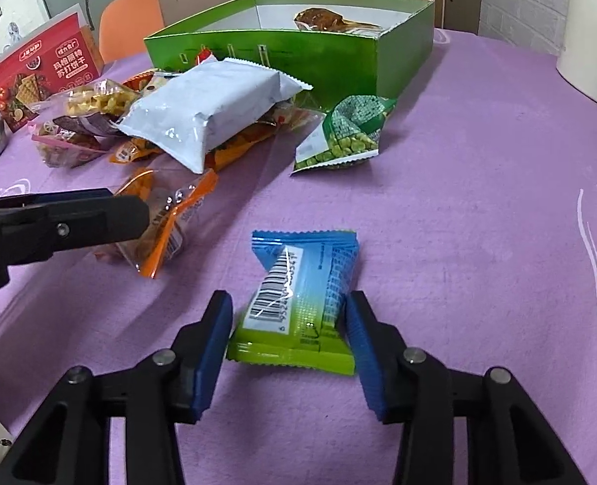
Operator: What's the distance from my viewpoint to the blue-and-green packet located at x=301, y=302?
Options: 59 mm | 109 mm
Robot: 109 mm
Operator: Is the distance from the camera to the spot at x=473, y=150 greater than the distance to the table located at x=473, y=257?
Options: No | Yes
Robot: Yes
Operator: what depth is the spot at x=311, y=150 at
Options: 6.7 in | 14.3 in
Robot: 6.7 in
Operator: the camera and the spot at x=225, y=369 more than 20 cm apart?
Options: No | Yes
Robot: No
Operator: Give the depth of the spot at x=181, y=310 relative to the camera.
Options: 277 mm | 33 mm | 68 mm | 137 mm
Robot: 137 mm
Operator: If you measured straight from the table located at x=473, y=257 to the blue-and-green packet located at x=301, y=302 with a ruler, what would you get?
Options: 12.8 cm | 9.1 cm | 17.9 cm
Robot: 9.1 cm
